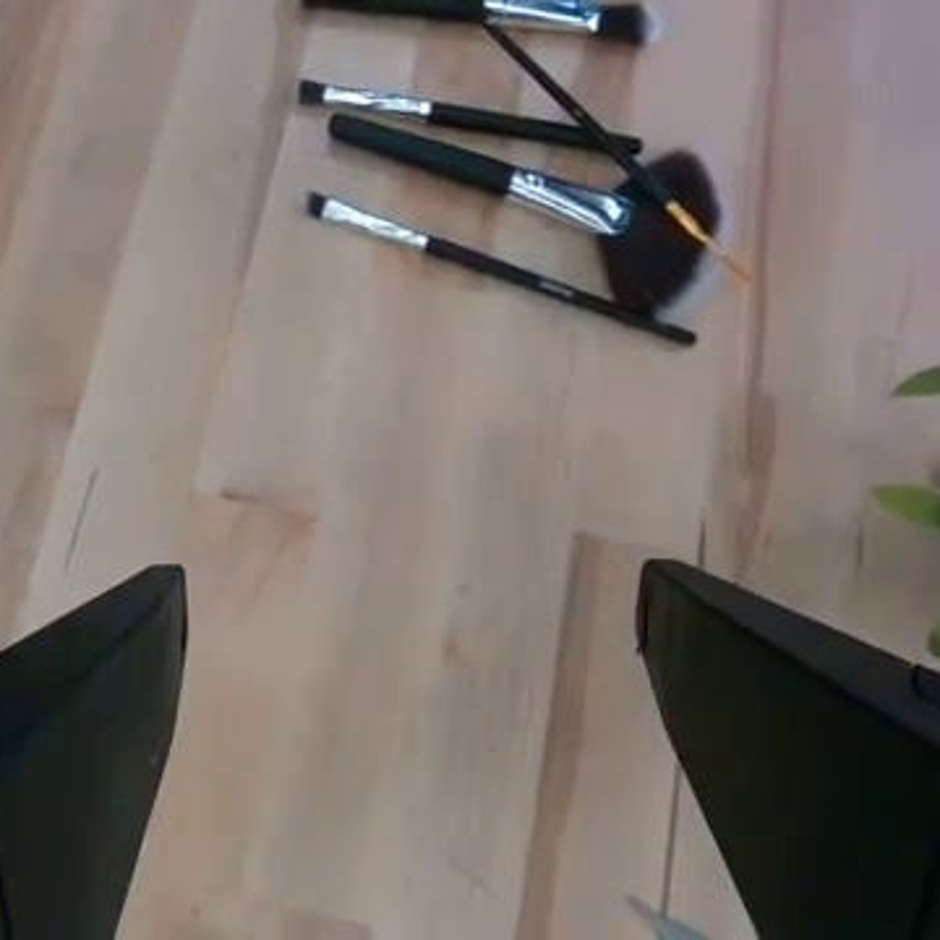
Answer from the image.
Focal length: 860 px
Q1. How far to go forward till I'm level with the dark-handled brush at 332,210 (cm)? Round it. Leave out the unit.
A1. 23

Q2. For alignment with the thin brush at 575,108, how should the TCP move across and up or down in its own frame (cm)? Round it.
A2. 7 to the right, then 7 up

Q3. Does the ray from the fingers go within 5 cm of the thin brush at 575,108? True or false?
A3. false

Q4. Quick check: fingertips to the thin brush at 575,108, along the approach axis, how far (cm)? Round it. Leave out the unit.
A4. 26

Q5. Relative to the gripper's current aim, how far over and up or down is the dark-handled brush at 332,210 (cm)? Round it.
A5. 2 to the left, then 3 up

